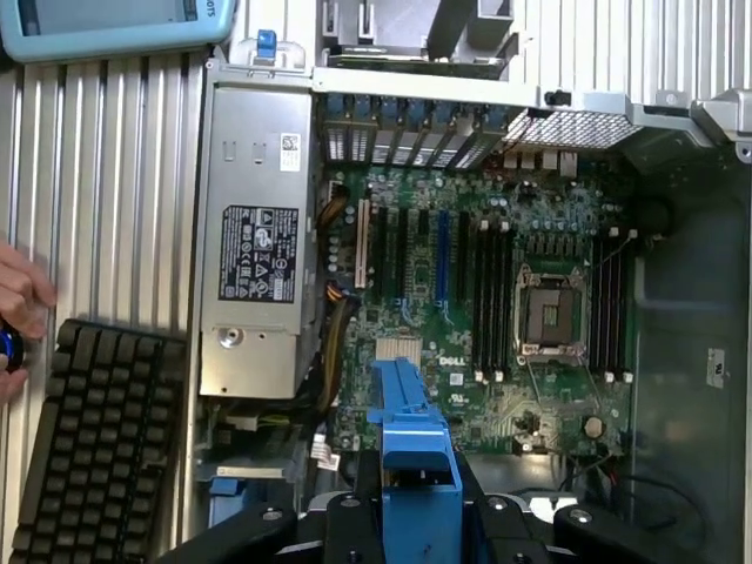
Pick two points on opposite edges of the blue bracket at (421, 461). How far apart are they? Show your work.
Actual size ≈ 1.7 cm
Edges: (382, 466), (454, 457)
Size in pixels = √((454 - 382)² + (466 - 457)²) = 73 px
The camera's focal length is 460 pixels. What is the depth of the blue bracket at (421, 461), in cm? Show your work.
Distance from the camera = focal length × actual size / size in pixels = 460 × 1.7 / 73 = 10.7 cm
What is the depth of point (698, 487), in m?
0.39
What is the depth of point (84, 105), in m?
0.47
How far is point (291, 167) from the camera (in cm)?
31.3
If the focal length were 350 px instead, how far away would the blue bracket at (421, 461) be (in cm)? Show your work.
Distance from the camera = focal length × actual size / size in pixels = 350 × 1.7 / 73 = 8.2 cm
